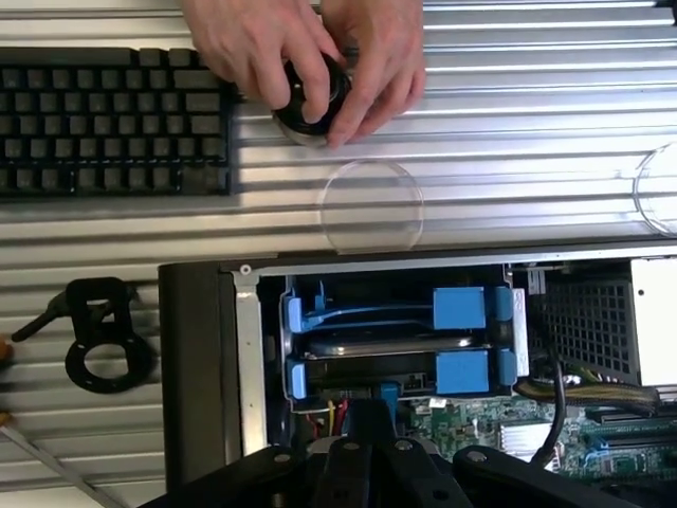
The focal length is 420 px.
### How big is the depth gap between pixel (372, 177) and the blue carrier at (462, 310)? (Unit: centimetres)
16.7 centimeters

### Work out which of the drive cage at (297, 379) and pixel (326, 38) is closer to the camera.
the drive cage at (297, 379)

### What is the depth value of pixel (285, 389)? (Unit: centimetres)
20.3 centimeters

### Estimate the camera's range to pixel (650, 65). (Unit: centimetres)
39.6 centimeters

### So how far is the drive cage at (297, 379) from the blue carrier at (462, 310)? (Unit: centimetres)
8.8 centimeters

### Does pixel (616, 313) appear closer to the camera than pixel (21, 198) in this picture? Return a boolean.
true

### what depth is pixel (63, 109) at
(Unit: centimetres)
33.4 centimeters

